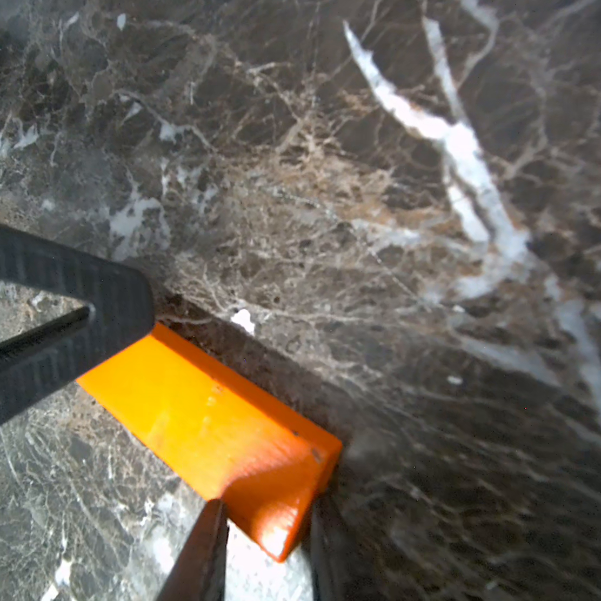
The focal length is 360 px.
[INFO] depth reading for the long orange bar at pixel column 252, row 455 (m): 0.09
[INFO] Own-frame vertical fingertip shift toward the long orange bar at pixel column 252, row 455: up
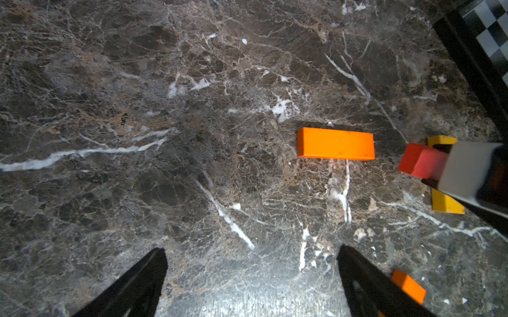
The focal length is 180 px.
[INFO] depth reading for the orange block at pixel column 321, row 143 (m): 0.19
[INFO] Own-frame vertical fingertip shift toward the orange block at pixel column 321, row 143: up
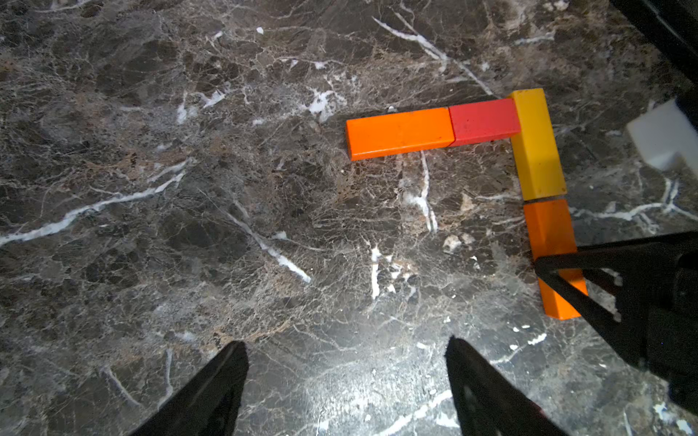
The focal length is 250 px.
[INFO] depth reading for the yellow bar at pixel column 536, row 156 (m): 0.21
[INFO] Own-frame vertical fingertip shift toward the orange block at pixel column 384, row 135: up
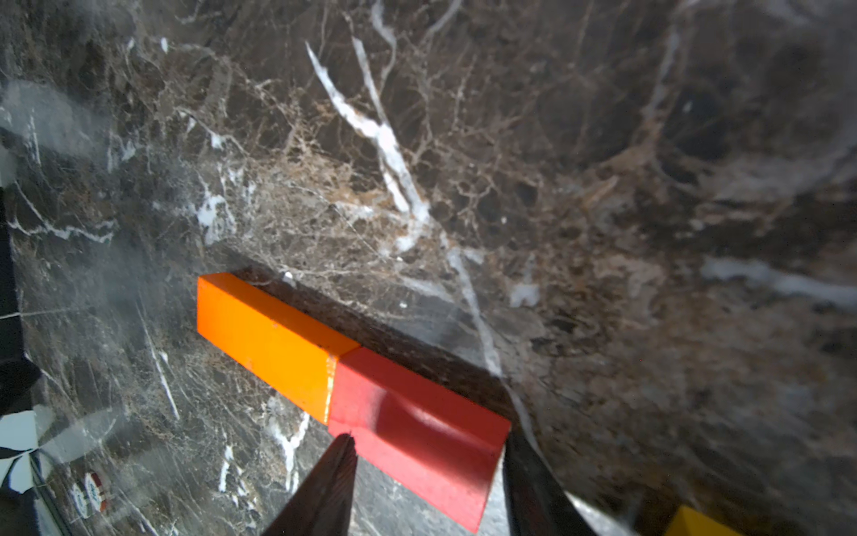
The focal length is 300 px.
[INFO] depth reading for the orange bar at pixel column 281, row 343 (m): 0.12
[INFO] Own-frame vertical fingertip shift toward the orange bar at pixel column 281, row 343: up
